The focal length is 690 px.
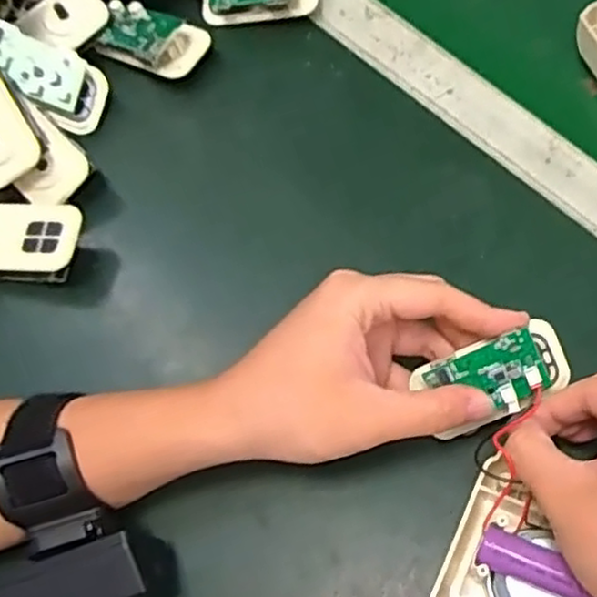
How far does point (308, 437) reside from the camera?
301mm

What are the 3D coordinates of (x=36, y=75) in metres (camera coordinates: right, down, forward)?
(-0.139, -0.119, 0.470)

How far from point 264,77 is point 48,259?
0.174 m

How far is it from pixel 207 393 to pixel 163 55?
247 mm

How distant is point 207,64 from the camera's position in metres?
0.492

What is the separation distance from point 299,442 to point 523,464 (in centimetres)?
9.9

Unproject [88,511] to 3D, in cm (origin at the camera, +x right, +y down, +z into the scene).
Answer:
(-9.1, 10.0, 33.0)

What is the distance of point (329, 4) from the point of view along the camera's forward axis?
0.504 metres

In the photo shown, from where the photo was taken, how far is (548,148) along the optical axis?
42.1cm

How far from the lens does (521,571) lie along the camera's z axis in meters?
0.274

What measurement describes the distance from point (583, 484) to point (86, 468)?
0.215 meters

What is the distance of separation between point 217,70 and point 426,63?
0.133 metres

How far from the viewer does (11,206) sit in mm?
445

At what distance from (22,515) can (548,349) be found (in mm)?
251

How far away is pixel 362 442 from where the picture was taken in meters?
0.304

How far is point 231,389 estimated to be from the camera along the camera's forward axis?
317 millimetres

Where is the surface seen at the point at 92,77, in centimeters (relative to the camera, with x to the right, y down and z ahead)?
(-11.3, -12.5, 48.5)

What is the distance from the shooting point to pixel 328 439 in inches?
11.83
